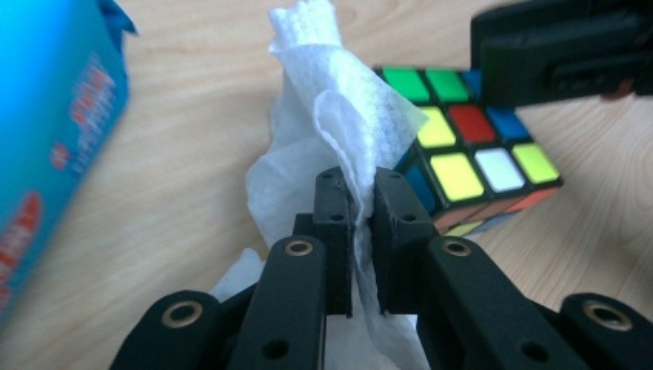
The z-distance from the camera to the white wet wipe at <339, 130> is 8.1 cm.
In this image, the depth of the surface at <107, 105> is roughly 11.9 cm.
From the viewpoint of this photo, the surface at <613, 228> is 20.1 cm away.
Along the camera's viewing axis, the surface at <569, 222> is 19.2 cm out.
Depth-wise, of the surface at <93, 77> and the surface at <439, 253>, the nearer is the surface at <439, 253>.
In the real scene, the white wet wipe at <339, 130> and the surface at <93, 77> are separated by 8.4 cm, point to point.
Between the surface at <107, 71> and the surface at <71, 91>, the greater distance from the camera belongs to the surface at <107, 71>.
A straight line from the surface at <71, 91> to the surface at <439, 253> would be 10.6 cm long.
